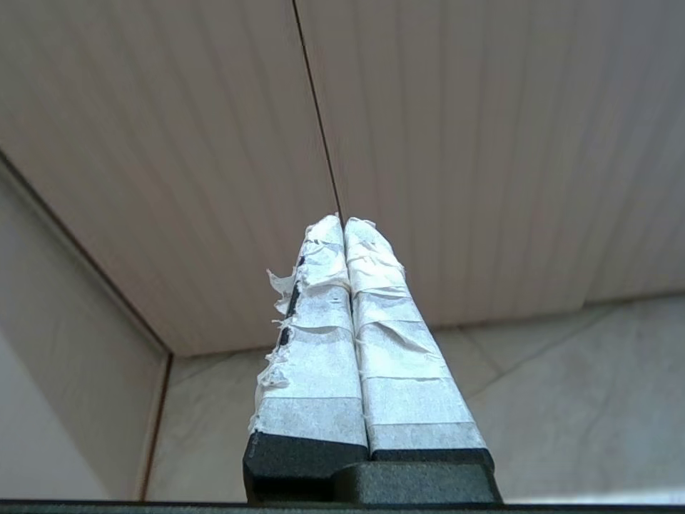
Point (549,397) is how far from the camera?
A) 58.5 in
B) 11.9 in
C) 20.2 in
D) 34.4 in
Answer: D)
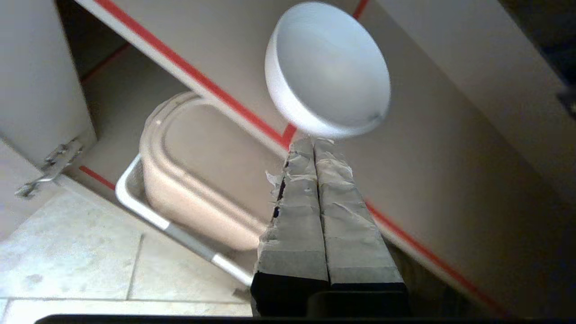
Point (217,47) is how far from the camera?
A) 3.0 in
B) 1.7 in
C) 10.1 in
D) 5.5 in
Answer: C)
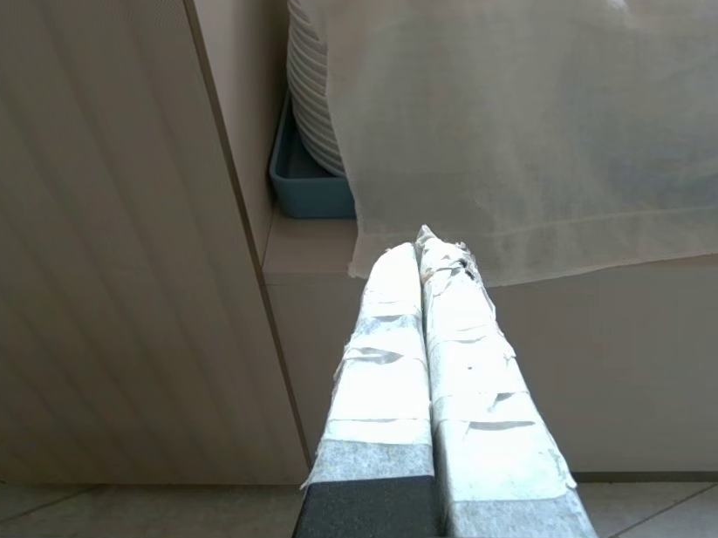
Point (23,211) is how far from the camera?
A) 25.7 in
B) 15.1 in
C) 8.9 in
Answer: B)
